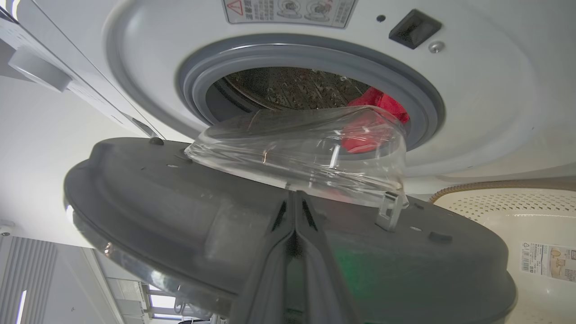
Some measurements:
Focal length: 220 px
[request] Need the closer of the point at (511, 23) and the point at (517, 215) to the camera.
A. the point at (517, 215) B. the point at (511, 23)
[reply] B.
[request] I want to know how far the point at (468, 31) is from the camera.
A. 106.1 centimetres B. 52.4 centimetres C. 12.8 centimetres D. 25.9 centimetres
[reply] C.
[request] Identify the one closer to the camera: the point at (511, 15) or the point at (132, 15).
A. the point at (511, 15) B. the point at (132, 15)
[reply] A.
